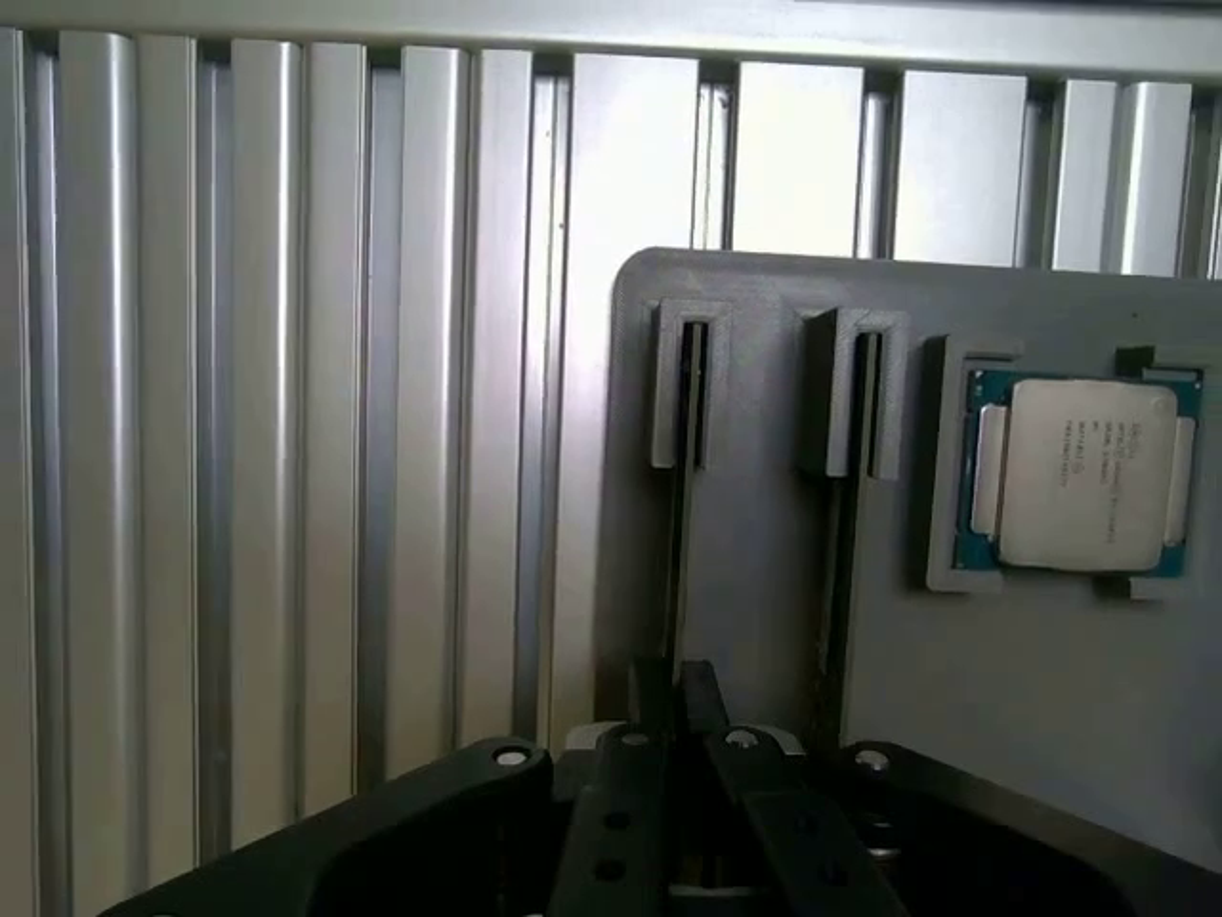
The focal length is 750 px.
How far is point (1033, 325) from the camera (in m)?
0.178
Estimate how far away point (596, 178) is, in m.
0.180
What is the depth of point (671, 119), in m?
0.179
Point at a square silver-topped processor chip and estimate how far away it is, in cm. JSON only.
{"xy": [1089, 440], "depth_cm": 16.7}
